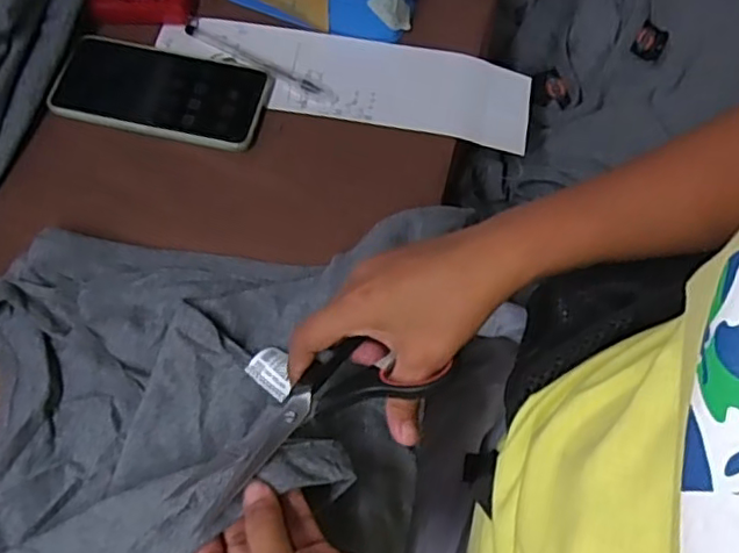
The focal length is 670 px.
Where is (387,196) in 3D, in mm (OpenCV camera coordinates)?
(14, -62, 526)

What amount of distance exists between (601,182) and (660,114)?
0.291m

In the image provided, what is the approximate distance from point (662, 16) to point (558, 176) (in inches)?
8.13

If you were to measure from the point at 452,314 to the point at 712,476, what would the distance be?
0.182m

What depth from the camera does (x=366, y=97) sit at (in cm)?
55.3

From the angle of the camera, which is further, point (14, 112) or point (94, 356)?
point (14, 112)

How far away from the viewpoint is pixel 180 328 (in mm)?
455

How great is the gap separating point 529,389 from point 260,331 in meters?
0.198

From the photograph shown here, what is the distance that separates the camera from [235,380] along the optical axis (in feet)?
1.457

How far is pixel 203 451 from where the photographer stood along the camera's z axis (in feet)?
1.402

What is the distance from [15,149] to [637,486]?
19.60 inches

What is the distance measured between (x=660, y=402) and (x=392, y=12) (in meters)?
0.402

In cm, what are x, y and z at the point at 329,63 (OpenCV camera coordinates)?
(-3.4, -17.9, 56.6)

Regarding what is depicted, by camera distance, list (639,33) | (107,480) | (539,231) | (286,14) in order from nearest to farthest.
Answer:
(539,231) → (107,480) → (286,14) → (639,33)

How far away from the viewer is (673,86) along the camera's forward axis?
24.47 inches

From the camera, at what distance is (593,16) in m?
0.654

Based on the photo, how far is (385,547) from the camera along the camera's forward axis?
433mm

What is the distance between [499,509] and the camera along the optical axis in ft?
1.069

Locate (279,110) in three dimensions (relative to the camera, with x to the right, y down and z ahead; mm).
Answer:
(-73, -135, 550)

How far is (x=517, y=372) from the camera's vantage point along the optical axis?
370mm

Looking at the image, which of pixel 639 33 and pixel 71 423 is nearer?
pixel 71 423

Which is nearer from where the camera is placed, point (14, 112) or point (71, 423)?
point (71, 423)

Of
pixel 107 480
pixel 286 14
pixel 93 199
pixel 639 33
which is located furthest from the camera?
pixel 639 33
